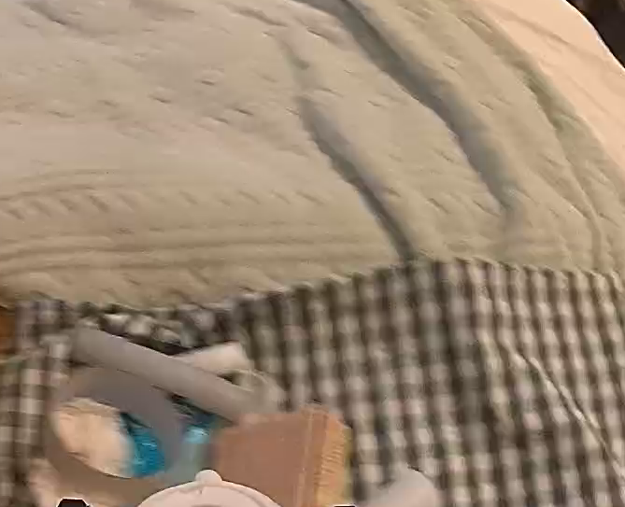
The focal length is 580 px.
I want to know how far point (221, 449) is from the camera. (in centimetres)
30.3 centimetres.

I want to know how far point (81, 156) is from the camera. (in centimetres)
40.0 centimetres.

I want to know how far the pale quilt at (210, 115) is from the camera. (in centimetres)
45.3 centimetres.

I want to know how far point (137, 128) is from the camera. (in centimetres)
43.6 centimetres.

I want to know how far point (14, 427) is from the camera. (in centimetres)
30.6 centimetres.

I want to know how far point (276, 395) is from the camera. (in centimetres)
34.4 centimetres.

